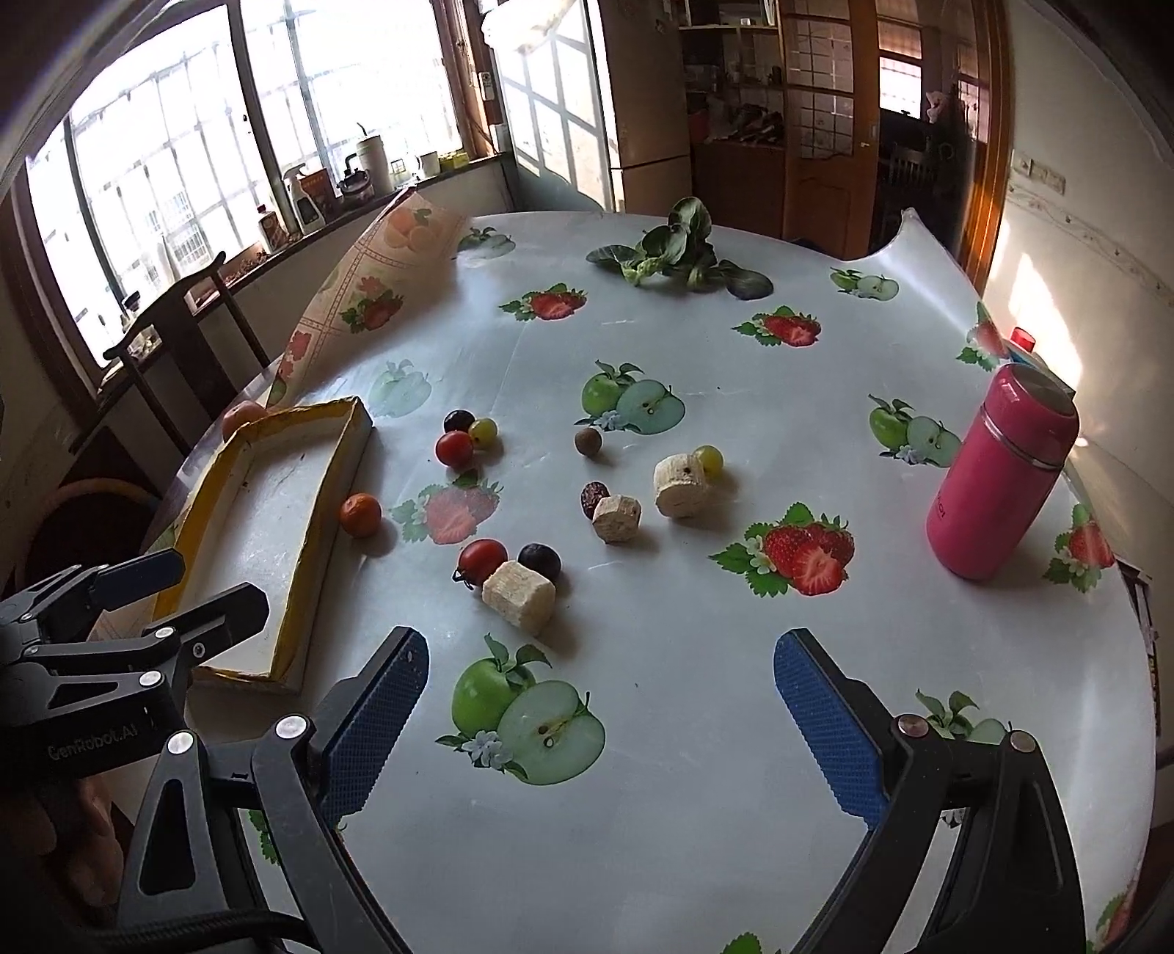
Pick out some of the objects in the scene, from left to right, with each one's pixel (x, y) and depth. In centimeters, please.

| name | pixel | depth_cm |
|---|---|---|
| yellow cardboard tray | [263, 513] | 36.6 |
| orange cherry tomato | [360, 514] | 31.5 |
| red cherry tomato | [455, 449] | 35.4 |
| red cherry tomato | [480, 558] | 27.7 |
| beige food chunk | [522, 596] | 24.5 |
| brown nut | [588, 440] | 34.3 |
| beige food chunk | [615, 518] | 28.5 |
| green leafy vegetable | [679, 249] | 46.3 |
| beige food chunk | [681, 487] | 28.0 |

